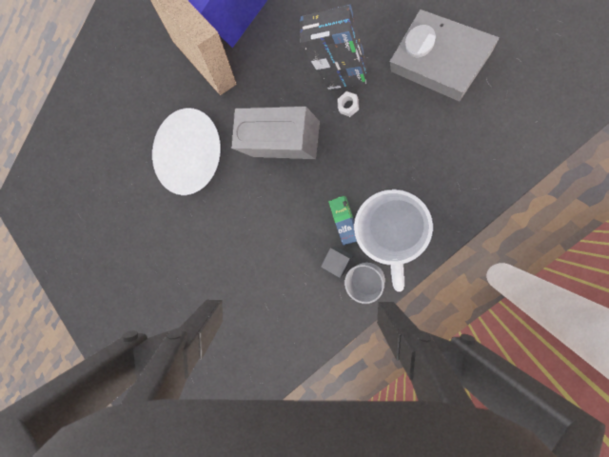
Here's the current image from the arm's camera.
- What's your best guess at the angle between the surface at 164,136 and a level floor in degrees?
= 26
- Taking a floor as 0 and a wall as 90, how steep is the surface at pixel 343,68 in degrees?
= 90
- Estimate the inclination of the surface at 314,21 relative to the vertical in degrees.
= 90
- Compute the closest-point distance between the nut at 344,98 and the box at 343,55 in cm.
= 1.3
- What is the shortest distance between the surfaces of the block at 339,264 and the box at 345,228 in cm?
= 0.9
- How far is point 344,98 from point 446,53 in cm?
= 12.8
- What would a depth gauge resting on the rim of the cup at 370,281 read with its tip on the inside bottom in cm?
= 3.3
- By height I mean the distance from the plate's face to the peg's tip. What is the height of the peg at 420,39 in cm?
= 0.9
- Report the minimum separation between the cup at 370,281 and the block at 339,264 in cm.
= 0.7
